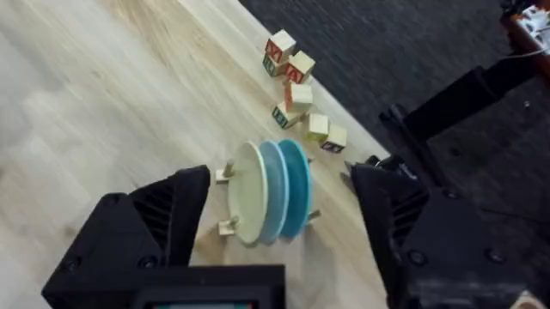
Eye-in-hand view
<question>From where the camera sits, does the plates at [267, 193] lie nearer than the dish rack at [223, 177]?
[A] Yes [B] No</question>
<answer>[A] Yes</answer>
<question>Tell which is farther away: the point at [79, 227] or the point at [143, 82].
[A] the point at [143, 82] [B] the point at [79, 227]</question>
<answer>[A] the point at [143, 82]</answer>
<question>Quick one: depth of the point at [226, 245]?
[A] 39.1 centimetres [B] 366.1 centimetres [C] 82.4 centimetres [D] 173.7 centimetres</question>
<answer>[A] 39.1 centimetres</answer>
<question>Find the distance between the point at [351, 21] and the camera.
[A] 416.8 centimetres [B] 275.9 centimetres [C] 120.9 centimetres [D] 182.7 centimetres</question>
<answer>[D] 182.7 centimetres</answer>
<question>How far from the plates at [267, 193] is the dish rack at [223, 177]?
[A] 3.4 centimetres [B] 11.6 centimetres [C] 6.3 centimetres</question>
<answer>[B] 11.6 centimetres</answer>
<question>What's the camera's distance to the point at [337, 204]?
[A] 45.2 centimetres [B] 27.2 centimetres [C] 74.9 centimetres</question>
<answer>[A] 45.2 centimetres</answer>
